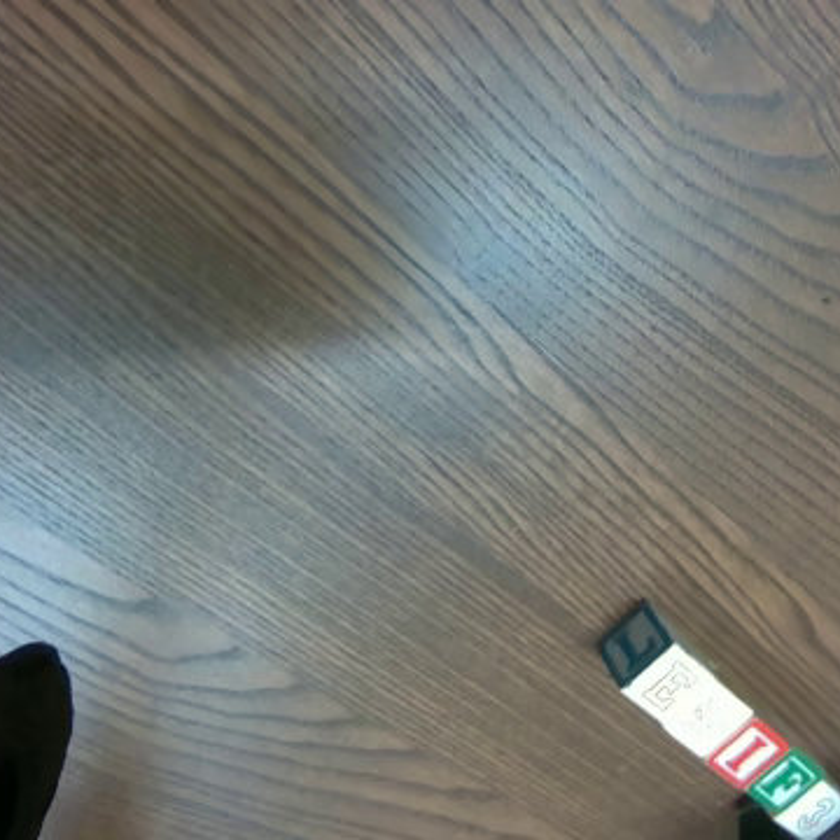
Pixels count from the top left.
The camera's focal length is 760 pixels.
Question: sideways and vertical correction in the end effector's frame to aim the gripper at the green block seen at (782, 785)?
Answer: right: 14.7 cm / down: 22.4 cm

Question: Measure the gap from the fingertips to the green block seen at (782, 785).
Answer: 31.3 cm

